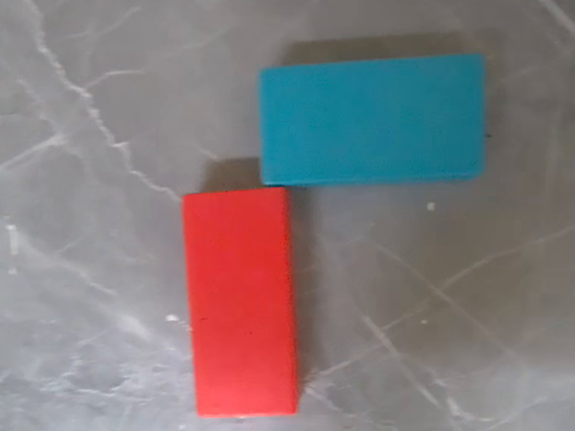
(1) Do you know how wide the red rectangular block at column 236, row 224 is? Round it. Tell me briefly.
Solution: 3 centimeters, roughly.
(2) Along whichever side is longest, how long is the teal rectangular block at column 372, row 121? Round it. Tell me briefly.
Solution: Around 6 centimeters, longest side.
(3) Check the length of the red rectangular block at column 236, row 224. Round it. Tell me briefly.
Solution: 6 centimeters, roughly.
